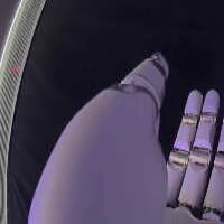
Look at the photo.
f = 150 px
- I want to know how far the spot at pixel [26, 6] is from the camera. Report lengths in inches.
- ~50.0 inches
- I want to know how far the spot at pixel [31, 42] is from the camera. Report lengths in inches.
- ~51.9 inches
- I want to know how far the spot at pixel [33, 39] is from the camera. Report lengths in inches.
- ~51.5 inches
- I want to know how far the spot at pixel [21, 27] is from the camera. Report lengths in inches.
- ~50.6 inches
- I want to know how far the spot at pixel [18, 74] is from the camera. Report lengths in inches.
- ~50.7 inches
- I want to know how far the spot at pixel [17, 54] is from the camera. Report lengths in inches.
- ~50.7 inches
